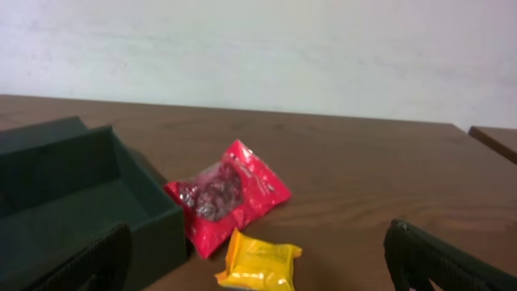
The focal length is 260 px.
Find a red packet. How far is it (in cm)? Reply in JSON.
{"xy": [230, 194], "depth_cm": 31.3}
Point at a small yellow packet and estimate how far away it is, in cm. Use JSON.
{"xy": [259, 259], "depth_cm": 25.0}
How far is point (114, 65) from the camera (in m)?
0.561
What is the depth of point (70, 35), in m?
0.530
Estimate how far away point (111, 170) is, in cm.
36.0
